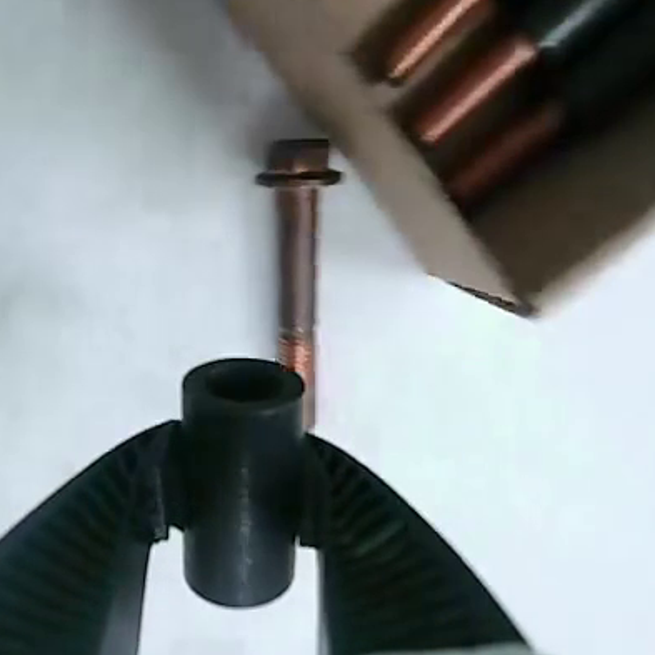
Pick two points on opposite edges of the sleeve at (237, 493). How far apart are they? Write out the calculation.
True size ≈ 4.4 cm
Opposite edges: (232, 607), (244, 359)
Apparent size = sqrt((244 - 232)^2 + (607 - 359)^2) = 248 px
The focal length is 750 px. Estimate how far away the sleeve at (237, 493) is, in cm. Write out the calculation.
Depth = focal length * true size / apparent size = 750 * 4.4 / 248 = 13.3 cm
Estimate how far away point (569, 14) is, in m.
0.171
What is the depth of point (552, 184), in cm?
18.0
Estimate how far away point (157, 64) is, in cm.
17.9
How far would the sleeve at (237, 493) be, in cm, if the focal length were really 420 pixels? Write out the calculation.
Depth = focal length * true size / apparent size = 420 * 4.4 / 248 = 7.5 cm
